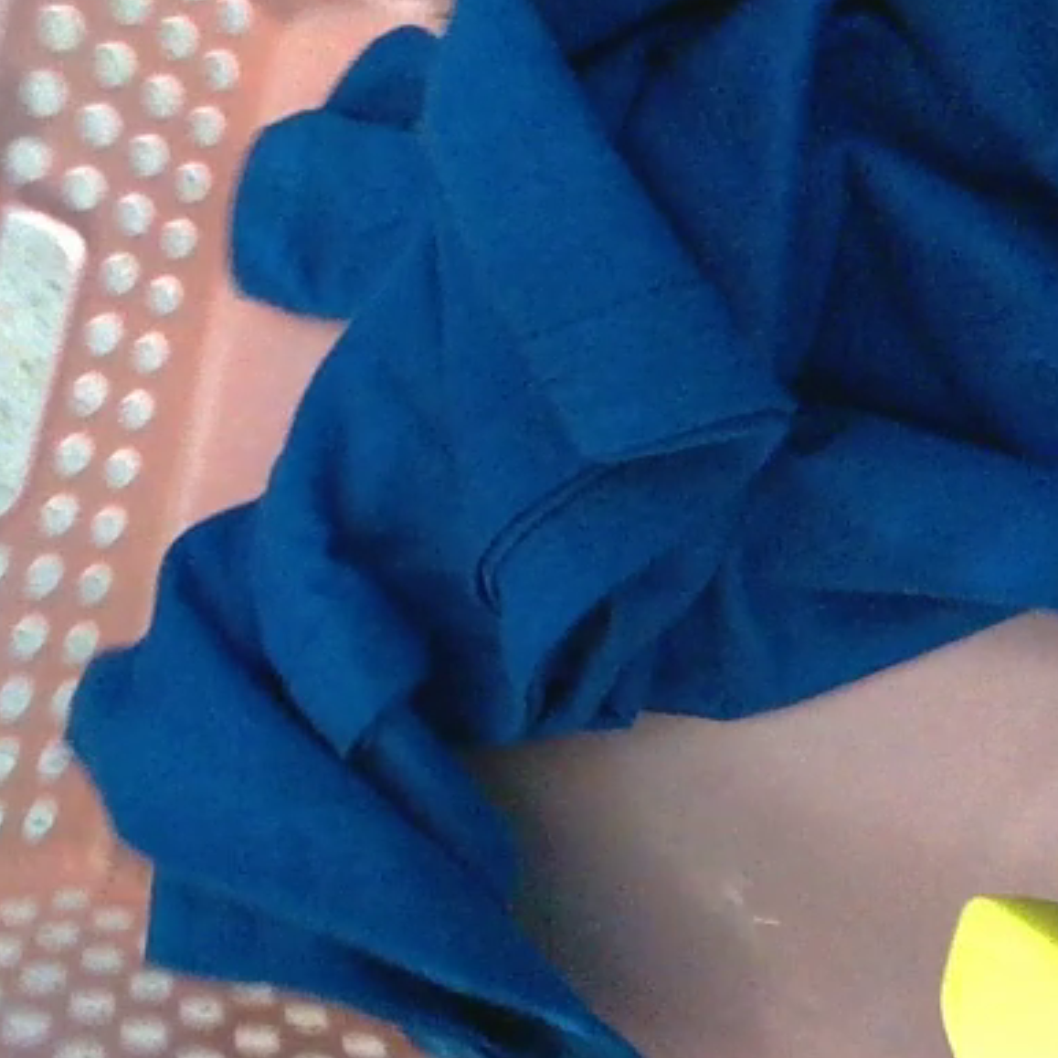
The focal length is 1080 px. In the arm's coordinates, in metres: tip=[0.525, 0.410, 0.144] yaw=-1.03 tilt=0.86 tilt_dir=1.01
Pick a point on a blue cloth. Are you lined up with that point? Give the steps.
Blue cloth: pixel (908, 179)
Spot straight below the gripper: (769, 906)
Gap right in the image ≈ 0.043 m
Gap up in the image ≈ 0.116 m
Image right, in the arm's axes = (cos(yaw), sin(yaw)) = (cos(-1.03), sin(-1.03)) = (0.515, -0.857)
Image up, in the arm's axes = (-sin(yaw), cos(yaw)) = (0.857, 0.515)
Move = gap right · image right + gap up · image up = 0.043 · (0.515, -0.857) + 0.116 · (0.857, 0.515) = (0.122, 0.023) m
Goal = tip + move = (0.525, 0.410) + (0.122, 0.023) = (0.647, 0.433) m
Length of the move = √(0.122² + 0.023²) = 0.124 m
Lined up (within 0.02 m)? 0.124 ≥ 0.02, so no
